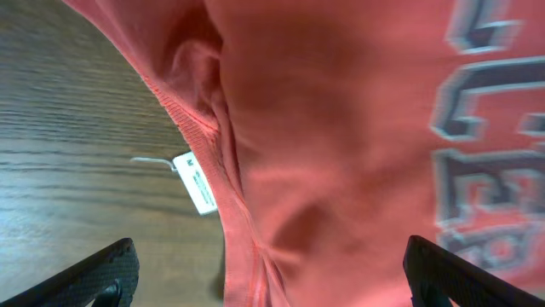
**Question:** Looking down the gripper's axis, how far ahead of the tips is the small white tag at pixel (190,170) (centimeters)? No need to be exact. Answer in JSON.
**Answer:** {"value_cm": 4}

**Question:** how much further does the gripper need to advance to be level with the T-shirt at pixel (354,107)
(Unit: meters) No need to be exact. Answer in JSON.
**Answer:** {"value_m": 0.04}

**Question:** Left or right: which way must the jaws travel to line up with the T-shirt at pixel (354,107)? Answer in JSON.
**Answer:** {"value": "right"}

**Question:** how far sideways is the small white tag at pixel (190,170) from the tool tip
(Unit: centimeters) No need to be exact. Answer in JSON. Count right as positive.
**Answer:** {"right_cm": -4}

